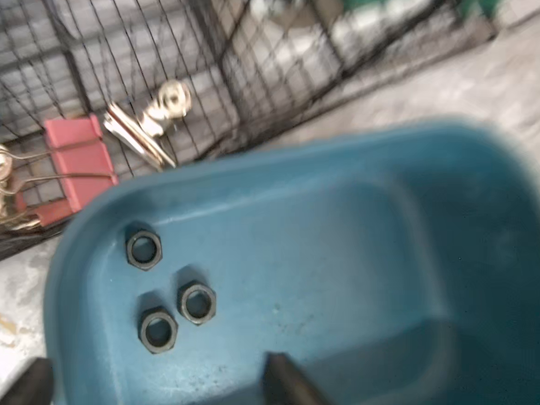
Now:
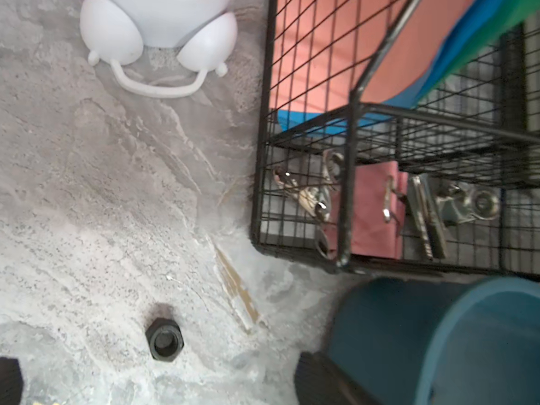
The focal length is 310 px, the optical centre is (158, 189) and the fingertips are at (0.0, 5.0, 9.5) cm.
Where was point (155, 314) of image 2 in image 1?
out of view
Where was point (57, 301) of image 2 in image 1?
out of view
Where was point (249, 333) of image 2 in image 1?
[14, 345]
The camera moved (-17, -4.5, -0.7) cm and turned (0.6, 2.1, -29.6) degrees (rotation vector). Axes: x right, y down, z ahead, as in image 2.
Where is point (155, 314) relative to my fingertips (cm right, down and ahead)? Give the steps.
Same point in image 1: out of view, so can't triangulate
Depth by eye ~ 16.8 cm
Right of the camera ~ -0.2 cm
Down from the camera ~ 6.4 cm
Offset = (right, down, depth) - fingertips = (-0.2, 6.4, 16.8) - (0.0, 5.0, 9.5) = (-0.2, 1.4, 7.3) cm
Would closing now pinch that exact spot? no
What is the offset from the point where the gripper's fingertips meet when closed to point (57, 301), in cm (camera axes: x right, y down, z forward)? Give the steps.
Same point in image 1: out of view, so can't triangulate
Depth by eye ~ 15.9 cm
Right of the camera ~ -5.2 cm
Down from the camera ~ 5.4 cm
Offset = (right, down, depth) - fingertips = (-5.2, 5.4, 15.9) - (0.0, 5.0, 9.5) = (-5.2, 0.4, 6.4) cm
Would closing now pinch that exact spot? no
